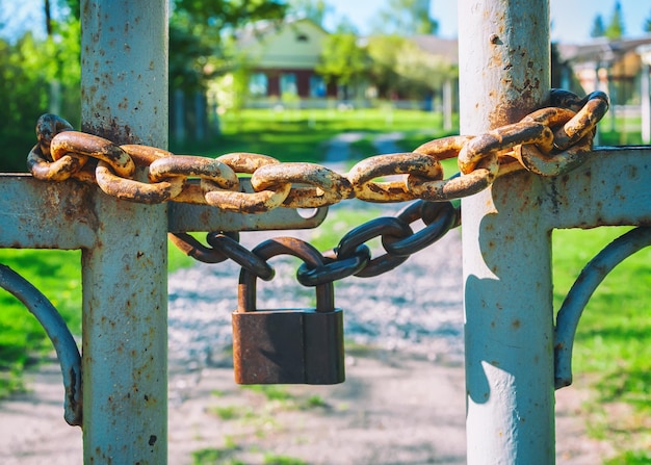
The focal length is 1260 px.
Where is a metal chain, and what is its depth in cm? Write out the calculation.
Location: (314, 181)
Edge pixels: (35, 177), (589, 152)
Size in pixels = sqrt((589 - 35)^2 + (177 - 152)^2) = 555 px
Real size ≈ 35.7 cm
Distance = focal length * real size / size in pixels = 1260 * 35.7 / 555 = 81.0 cm
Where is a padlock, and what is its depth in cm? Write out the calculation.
Location: (287, 330)
Edge pixels: (277, 237), (293, 383)
Size in pixels = sqrt((293 - 277)^2 + (383 - 237)^2) = 147 px
Real size ≈ 10.0 cm
Distance = focal length * real size / size in pixels = 1260 * 10.0 / 147 = 85.7 cm
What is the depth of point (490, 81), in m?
0.822
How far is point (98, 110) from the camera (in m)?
0.826
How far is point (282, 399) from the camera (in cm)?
121.2
